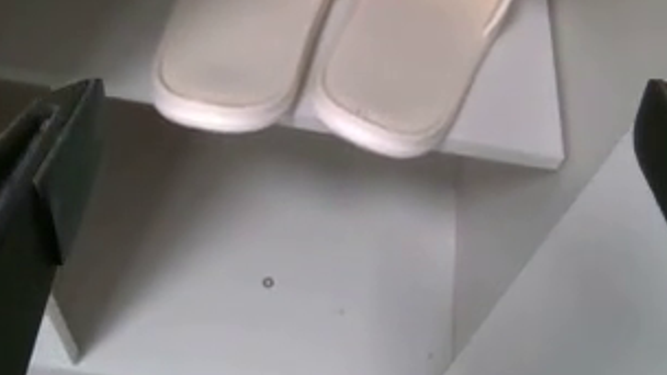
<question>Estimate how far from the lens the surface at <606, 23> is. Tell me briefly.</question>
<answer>The surface at <606, 23> sits 346 millimeters from the camera.</answer>
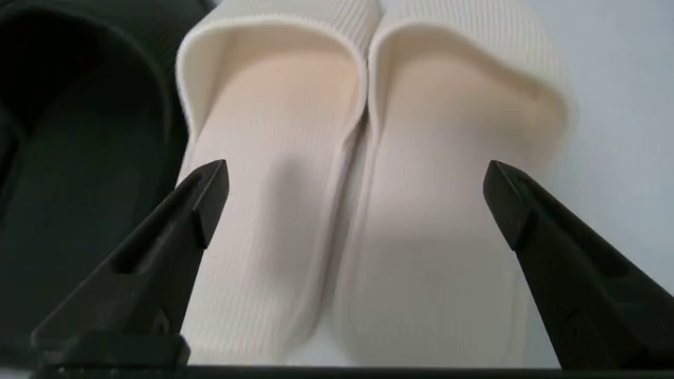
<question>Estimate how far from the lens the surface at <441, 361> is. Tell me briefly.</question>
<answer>The surface at <441, 361> sits 153 millimeters from the camera.</answer>
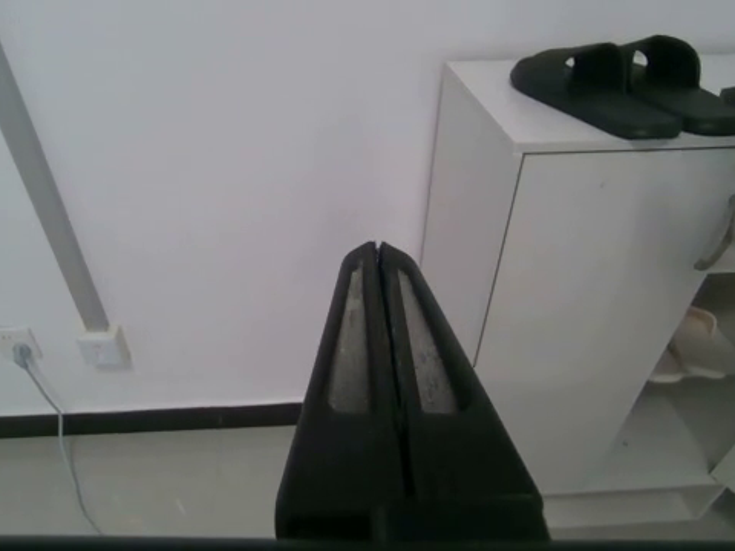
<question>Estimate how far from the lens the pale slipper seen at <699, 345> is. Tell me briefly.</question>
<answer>The pale slipper seen at <699, 345> sits 793 millimeters from the camera.</answer>
